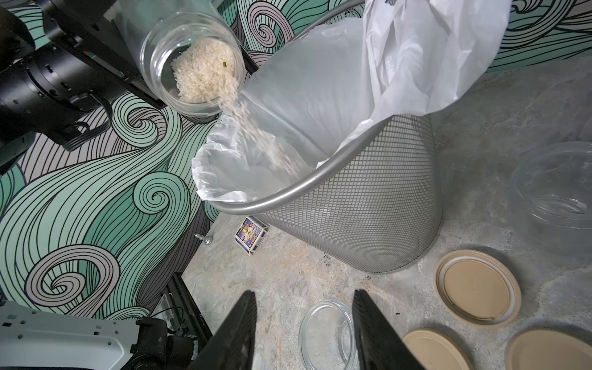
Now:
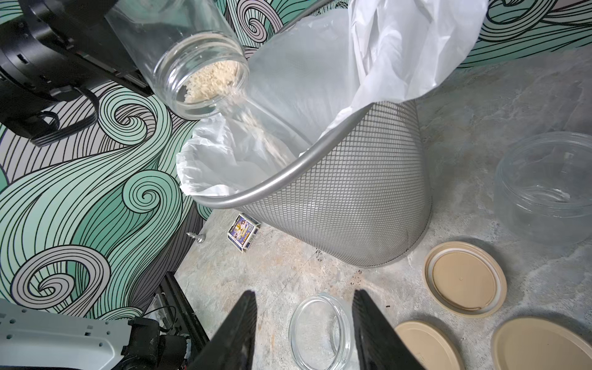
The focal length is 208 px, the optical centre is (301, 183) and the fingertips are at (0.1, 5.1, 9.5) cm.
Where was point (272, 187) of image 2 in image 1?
[291, 195]
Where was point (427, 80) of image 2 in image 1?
[448, 93]
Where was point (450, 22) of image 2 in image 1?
[471, 36]
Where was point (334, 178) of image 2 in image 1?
[351, 187]
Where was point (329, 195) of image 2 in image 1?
[344, 203]
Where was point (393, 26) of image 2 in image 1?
[414, 40]
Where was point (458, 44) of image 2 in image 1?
[479, 58]
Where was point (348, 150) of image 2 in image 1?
[366, 160]
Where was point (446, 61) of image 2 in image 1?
[467, 75]
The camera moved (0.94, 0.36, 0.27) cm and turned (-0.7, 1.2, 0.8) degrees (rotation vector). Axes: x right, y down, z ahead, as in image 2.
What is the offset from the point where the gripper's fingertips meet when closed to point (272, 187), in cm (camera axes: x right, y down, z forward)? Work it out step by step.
Same point in image 1: (291, 195)
Lens distortion: small
Corrected for the turn = (291, 195) rotated by (0.7, -1.2, -0.8) degrees = (287, 193)
Disparity in x = 287 - 272 = 15 px
Pixels from centre = 287 - 301 = -14 px
Depth = (focal length × move right - pixels from centre × move ahead) / disparity = (208 × 0.94 - (-14) × 0.27) / 15 = (195.52 - (-3.78)) / 15 = 199.3 / 15 = 13.3 cm
Right of the camera = (x - centre x) × depth / focal length = (272 - 301) × 13.3 / 208 = -1.9 cm
Down from the camera = (y - centre y) × depth / focal length = (187 - 183) × 13.3 / 208 = 0.3 cm
Offset = (right, down, depth) - fingertips = (-1.9, 0.3, 13.3) - (0.1, 5.1, 9.5) = (-2.0, -4.8, 3.8) cm
Between the fingers? no
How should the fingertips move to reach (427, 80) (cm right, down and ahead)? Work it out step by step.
Same point in image 1: (448, 93)
Lens distortion: small
Corrected for the turn = (448, 93) rotated by (0.7, -1.2, -0.8) degrees = (441, 89)
Disparity in x = 441 - 427 = 14 px
Pixels from centre = 441 - 301 = 140 px
Depth = (focal length × move right - pixels from centre × move ahead) / disparity = (208 × 0.94 - 140 × 0.27) / 14 = (195.52 - 37.8) / 14 = 157.72 / 14 = 11.3 cm
Right of the camera ≈ 6.8 cm
Down from the camera ≈ -5.2 cm
Offset = (right, down, depth) - fingertips = (6.8, -5.2, 11.3) - (0.1, 5.1, 9.5) = (6.7, -10.3, 1.8) cm
Between the fingers? no
